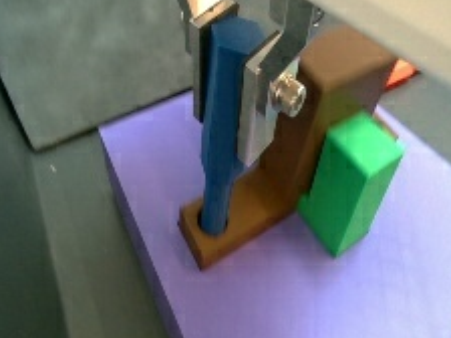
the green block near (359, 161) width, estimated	39 mm
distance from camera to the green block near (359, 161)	164 mm
